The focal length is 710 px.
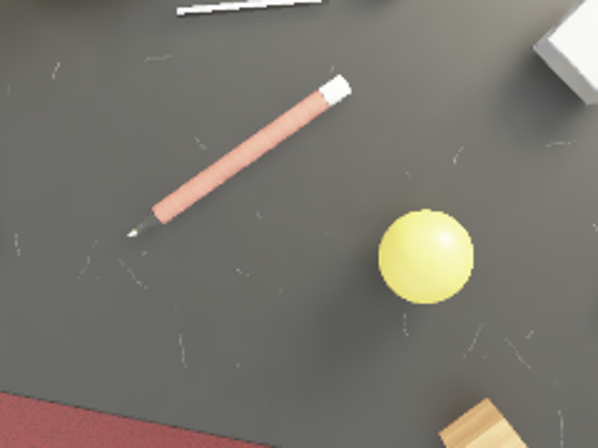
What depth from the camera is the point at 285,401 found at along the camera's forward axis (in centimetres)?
35.2

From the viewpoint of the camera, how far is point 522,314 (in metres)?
0.349

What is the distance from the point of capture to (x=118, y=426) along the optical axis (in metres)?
1.114

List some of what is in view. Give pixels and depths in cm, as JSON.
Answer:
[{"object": "ball", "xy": [424, 257], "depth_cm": 30.4}, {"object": "pen", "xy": [245, 155], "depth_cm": 33.5}]

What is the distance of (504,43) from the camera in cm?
34.0

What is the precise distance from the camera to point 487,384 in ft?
1.152

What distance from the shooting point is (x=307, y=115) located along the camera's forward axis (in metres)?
0.334

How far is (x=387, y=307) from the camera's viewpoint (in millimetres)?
349

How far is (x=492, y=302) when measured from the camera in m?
0.348
